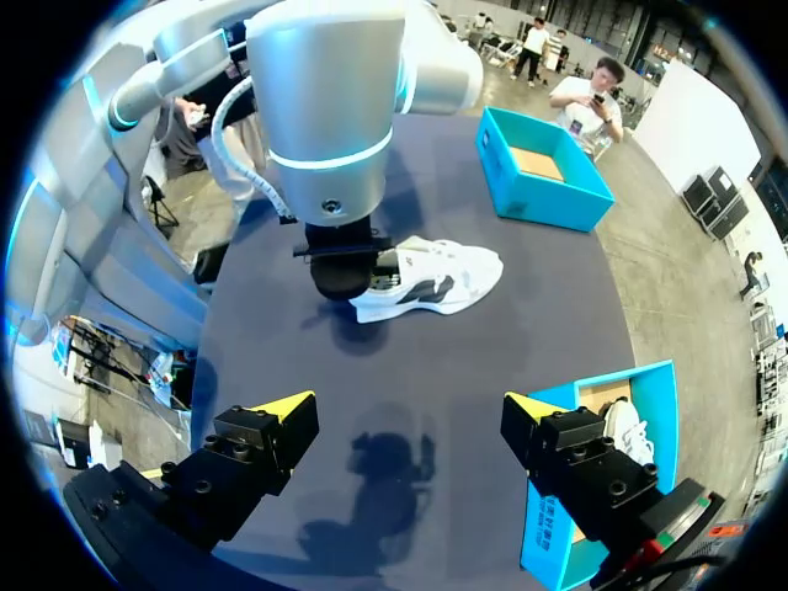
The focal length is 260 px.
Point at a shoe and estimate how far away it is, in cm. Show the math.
Pixel: (445, 276)
Opposite edges: (422, 239), (429, 309)
Apparent span = √((429 - 422)² + (309 - 239)²) = 70 px
Actual span ≈ 11.9 cm
Distance from the camera = focal length · actual span / apparent span = 260 · 11.9 / 70 = 44.2 cm
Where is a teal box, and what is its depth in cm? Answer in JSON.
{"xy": [579, 202], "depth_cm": 49.5}
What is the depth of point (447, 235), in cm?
54.1
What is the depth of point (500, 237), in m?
0.55
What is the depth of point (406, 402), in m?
0.40
